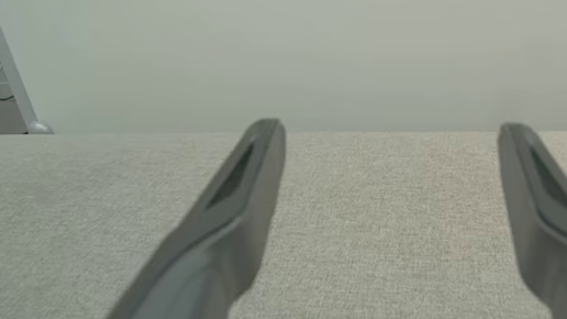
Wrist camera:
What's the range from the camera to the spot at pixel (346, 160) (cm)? 45.0cm
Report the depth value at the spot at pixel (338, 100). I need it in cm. 73.0cm
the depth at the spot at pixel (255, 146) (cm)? 10.4cm
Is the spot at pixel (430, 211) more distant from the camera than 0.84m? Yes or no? no
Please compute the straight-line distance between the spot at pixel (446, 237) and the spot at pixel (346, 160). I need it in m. 0.131m
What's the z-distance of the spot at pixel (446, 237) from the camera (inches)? 13.3in
